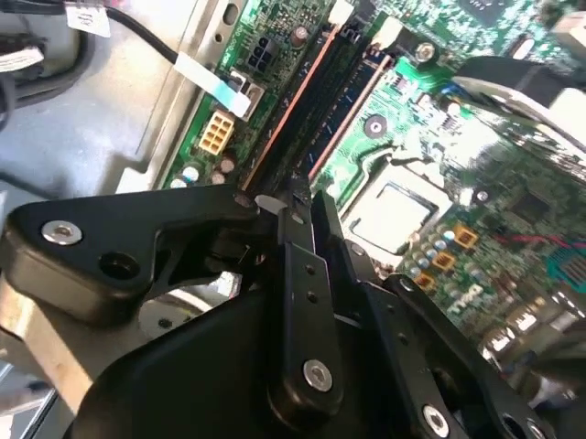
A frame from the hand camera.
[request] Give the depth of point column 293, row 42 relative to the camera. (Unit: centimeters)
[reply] Looks like 16.0 centimeters.
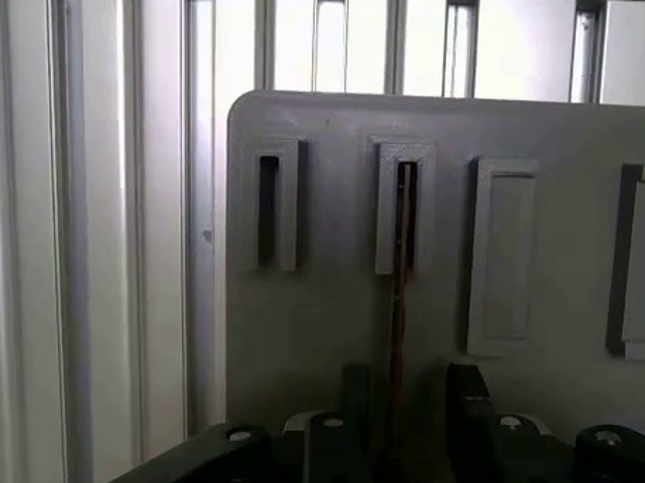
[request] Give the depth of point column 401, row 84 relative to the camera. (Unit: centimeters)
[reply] Looks like 16.9 centimeters.
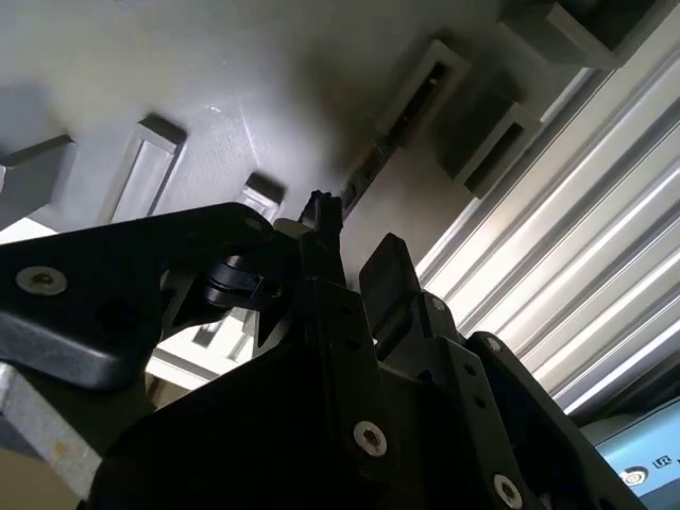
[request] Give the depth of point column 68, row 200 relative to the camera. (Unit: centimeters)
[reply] Looks like 18.5 centimeters.
